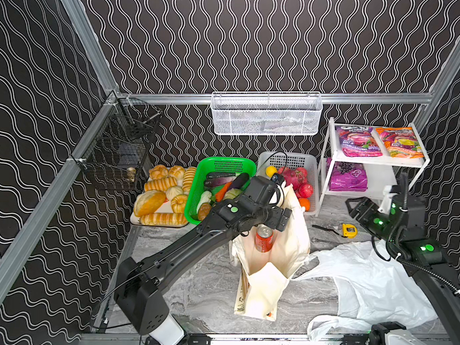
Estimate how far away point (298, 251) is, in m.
0.747
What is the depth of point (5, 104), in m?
0.530
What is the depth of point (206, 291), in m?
0.876
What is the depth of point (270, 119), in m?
0.975
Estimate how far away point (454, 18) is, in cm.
77.1
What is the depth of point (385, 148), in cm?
83.5
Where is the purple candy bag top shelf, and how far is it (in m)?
(356, 141), 0.810 m
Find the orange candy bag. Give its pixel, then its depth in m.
(401, 142), 0.812 m
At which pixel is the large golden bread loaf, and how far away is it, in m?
(146, 203), 1.044 m
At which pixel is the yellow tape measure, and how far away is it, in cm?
(349, 231), 100.0 cm
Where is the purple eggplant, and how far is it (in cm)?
(240, 179), 115.6 cm
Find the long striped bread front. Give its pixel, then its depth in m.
(149, 219), 1.020 m
